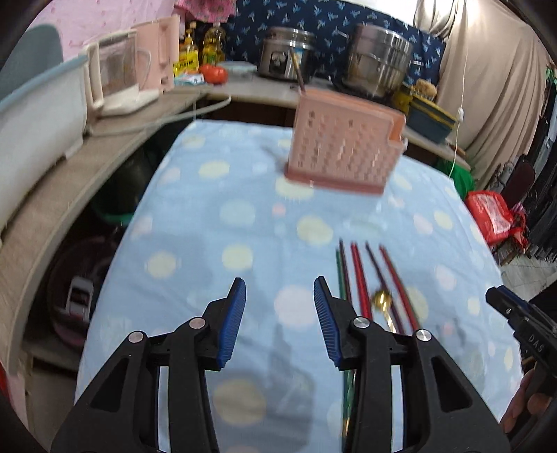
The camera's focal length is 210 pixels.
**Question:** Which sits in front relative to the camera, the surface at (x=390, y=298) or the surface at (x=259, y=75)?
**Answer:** The surface at (x=390, y=298) is the nearer one.

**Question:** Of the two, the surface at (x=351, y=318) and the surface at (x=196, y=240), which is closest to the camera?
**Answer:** That would be the surface at (x=351, y=318).

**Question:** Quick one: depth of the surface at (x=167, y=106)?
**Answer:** About 38.7cm from the camera.

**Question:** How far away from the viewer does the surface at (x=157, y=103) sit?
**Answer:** 40.4cm or so.

